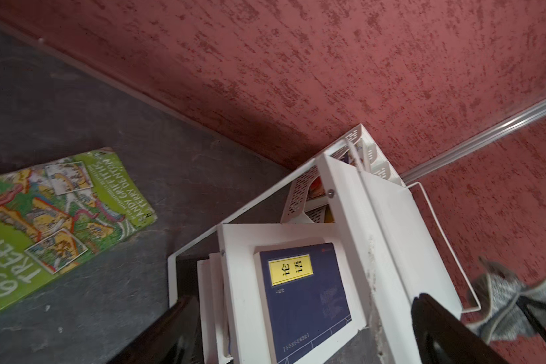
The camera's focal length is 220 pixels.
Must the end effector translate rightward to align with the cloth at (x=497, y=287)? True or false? true
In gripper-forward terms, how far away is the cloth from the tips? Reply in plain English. It's 19.5 centimeters.
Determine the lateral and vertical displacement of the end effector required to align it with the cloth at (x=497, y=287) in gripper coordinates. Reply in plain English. Shift 32.5 centimeters right and 23.3 centimeters down.
